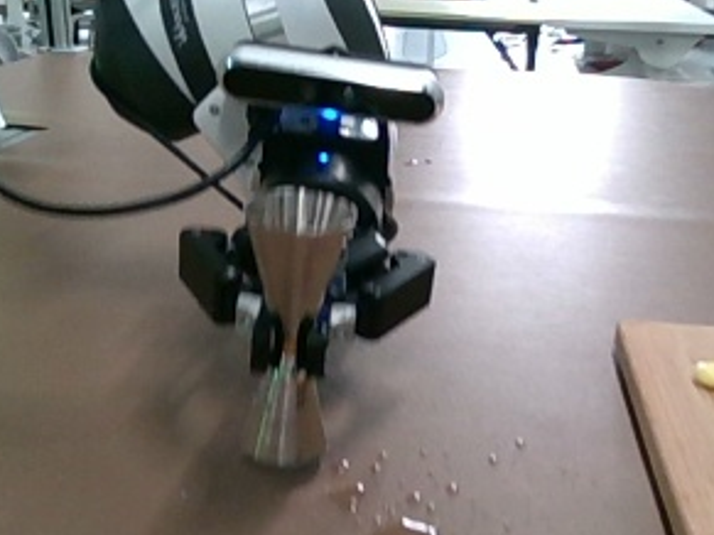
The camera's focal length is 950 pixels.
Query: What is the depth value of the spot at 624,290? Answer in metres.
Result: around 0.677 m
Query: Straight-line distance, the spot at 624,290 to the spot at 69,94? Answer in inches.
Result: around 35.3 in
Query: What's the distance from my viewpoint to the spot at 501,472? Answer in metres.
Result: around 0.448 m
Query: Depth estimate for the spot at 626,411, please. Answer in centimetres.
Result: around 50.8 cm
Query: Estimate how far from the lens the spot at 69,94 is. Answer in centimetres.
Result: around 131.6 cm
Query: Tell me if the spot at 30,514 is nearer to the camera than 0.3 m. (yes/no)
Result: no
